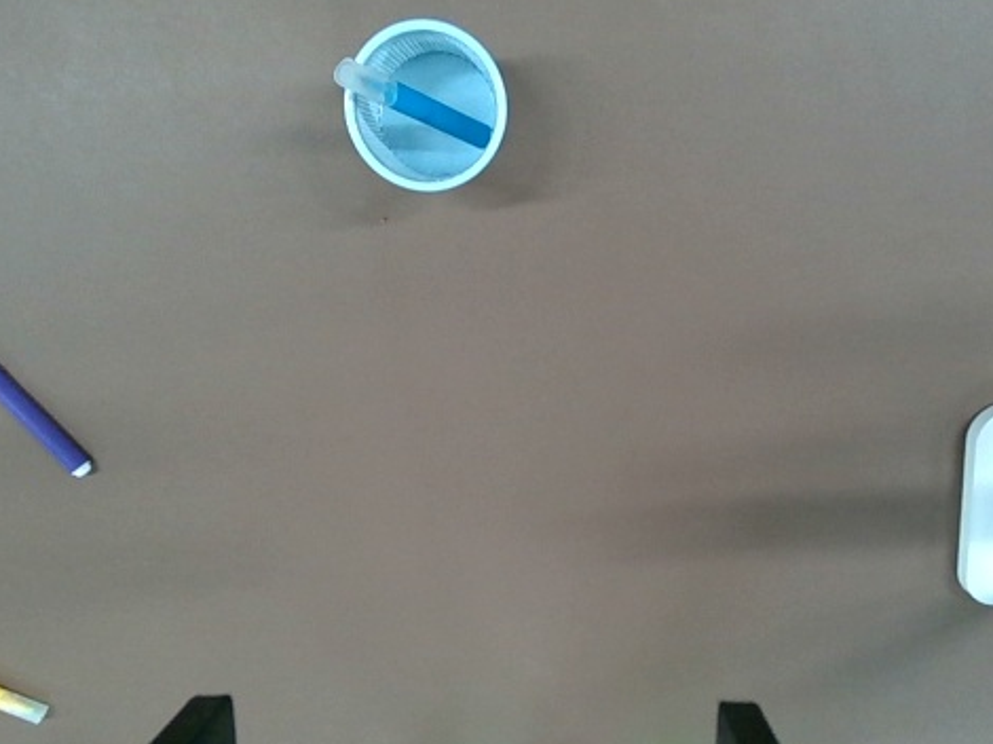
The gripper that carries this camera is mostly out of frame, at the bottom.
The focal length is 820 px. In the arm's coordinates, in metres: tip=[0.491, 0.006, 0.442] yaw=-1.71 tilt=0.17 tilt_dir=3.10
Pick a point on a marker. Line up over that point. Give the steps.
Marker: pixel (438, 115)
Where the gripper would land: (505, 332)
Error right in the image ≈ -0.037 m
Error up in the image ≈ 0.143 m
Image right, in the arm's axes = (cos(yaw), sin(yaw)) = (cos(-1.71), sin(-1.71)) = (-0.139, -0.990)
Image up, in the arm's axes = (-sin(yaw), cos(yaw)) = (0.990, -0.139)
Move = error right × image right + error up × image up = -0.037 × (-0.139, -0.990) + 0.143 × (0.990, -0.139) = (0.147, 0.017) m
New position = tip + move = (0.491, 0.006) + (0.147, 0.017) = (0.638, 0.023) m
Distance to move = √(0.147² + 0.017²) = 0.148 m
Lined up before the move (within 0.02 m)? 0.148 ≥ 0.02, so no
